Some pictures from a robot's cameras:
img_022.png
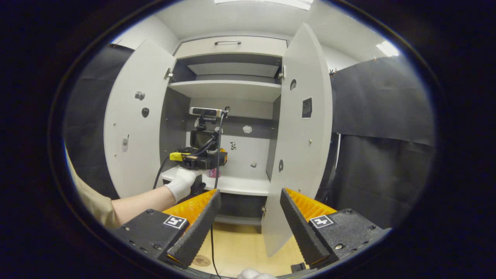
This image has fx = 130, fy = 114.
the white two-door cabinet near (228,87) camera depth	46.4 cm
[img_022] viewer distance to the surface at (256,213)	57.1 cm
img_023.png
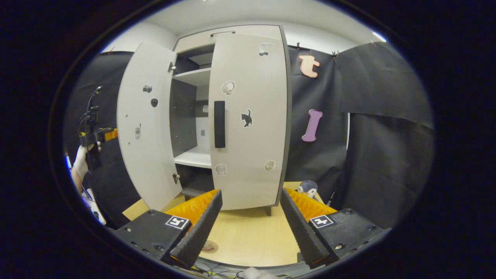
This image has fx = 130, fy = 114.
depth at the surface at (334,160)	91.0 cm
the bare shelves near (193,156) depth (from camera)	56.4 cm
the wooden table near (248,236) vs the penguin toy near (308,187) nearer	The wooden table
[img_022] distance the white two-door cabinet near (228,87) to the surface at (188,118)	33.4 cm
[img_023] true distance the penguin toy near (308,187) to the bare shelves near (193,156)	56.7 cm
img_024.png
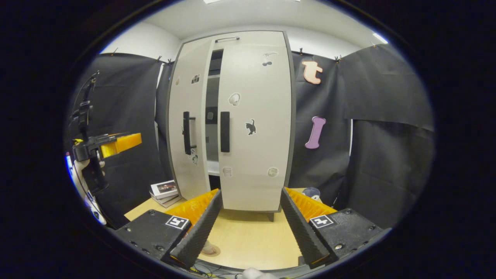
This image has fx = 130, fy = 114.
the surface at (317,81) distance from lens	78.5 cm
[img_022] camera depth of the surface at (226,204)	61.8 cm
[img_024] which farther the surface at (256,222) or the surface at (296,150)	The surface at (296,150)
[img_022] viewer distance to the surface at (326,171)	92.1 cm
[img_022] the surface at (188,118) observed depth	64.4 cm
